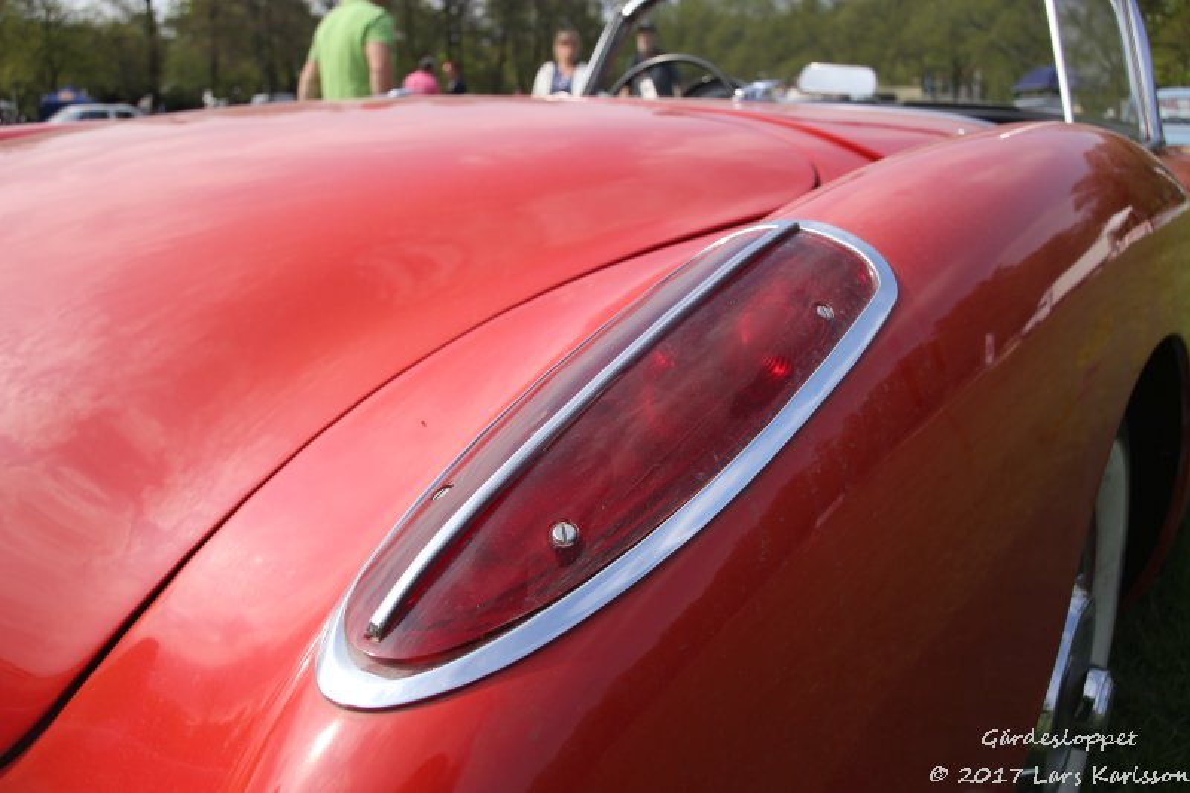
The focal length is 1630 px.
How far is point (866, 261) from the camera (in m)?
1.694
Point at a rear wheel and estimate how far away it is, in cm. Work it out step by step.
Pixel: (1088, 636)
Endpoints: (1055, 790), (1123, 427)
Apparent span = sqrt((1123 - 1055)^2 + (790 - 427)^2) = 369 px
Actual span ≈ 48.0 cm
Depth = focal length * actual span / apparent span = 1630 * 48.0 / 369 = 212.0 cm
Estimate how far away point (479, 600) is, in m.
1.494
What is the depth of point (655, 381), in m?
1.592
